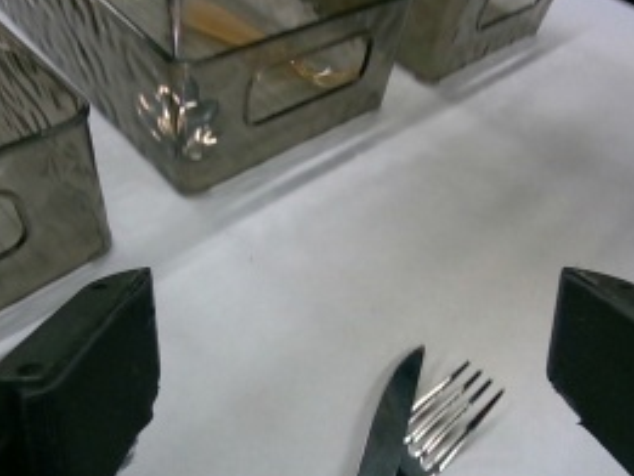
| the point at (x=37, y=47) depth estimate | 32.6 cm |
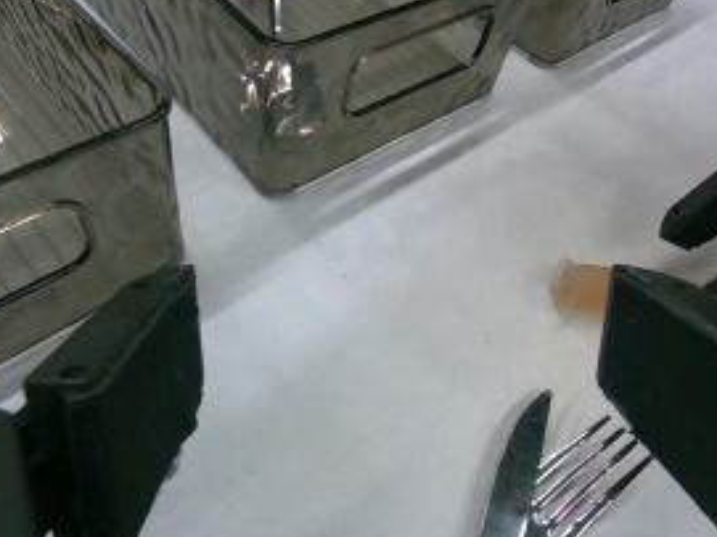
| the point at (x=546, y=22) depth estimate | 31.7 cm |
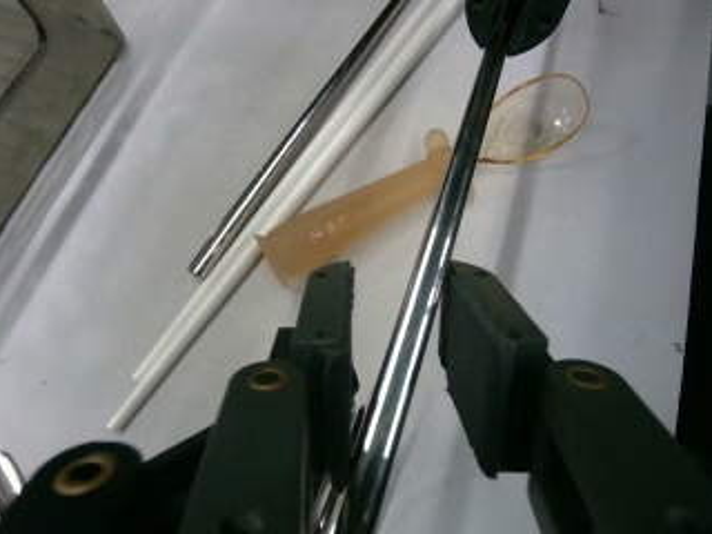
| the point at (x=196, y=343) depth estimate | 16.6 cm |
